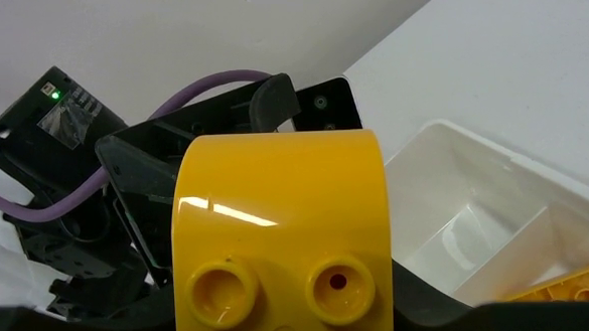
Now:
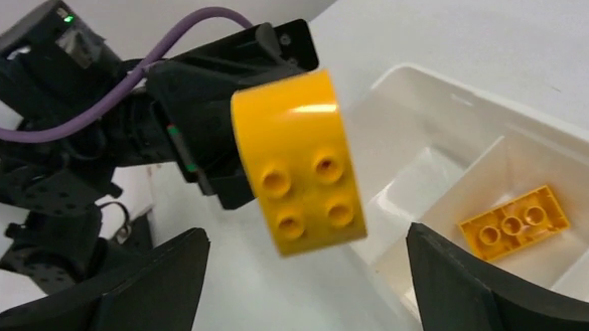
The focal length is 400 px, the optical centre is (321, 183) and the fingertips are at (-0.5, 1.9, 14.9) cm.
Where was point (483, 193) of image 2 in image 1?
[530, 262]
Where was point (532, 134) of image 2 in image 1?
[577, 208]
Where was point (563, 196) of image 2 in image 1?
out of view
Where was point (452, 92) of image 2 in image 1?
[489, 154]
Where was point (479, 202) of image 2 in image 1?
[524, 276]
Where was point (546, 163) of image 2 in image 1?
out of view
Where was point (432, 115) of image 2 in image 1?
[472, 172]
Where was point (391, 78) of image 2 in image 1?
[425, 134]
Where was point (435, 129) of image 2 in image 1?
[477, 185]
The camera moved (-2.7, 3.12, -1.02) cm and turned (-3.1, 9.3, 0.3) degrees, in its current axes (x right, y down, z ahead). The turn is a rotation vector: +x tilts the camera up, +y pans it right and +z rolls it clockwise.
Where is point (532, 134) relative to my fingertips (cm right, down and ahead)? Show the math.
Same point in image 1: (577, 208)
Lens distortion: small
Without the rotation = (577, 208) rotated by (3.1, -9.3, -0.3) degrees = (493, 184)
Parallax in y = 184 - 134 = 50 px
Pixels from centre = 184 - 183 = 1 px
Depth = (focal length * move down - pixels from centre * move ahead) / parallax = (400 * 3.12 - 1 * (-1.02)) / 50 = (1248 - (-1.02)) / 50 = 1249.02 / 50 = 25.0 cm
Right of the camera = (x - centre x) * depth / focal length = (532 - 321) * 25.0 / 400 = 13.2 cm
Down from the camera = (y - centre y) * depth / focal length = (134 - 183) * 25.0 / 400 = -3.1 cm
Offset = (right, down, depth) - fingertips = (13.2, -3.1, 25.0) - (-0.5, 1.9, 14.9) = (13.7, -5.0, 10.1) cm
Between the fingers? no
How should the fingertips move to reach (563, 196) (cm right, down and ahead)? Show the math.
Same point in image 1: out of view, so can't triangulate
Depth by eye ≈ 26.0 cm
Right of the camera ≈ 16.0 cm
Down from the camera ≈ 0.8 cm
Offset = (right, down, depth) - fingertips = (16.0, 0.8, 26.0) - (-0.5, 1.9, 14.9) = (16.5, -1.1, 11.1) cm
Between the fingers? no
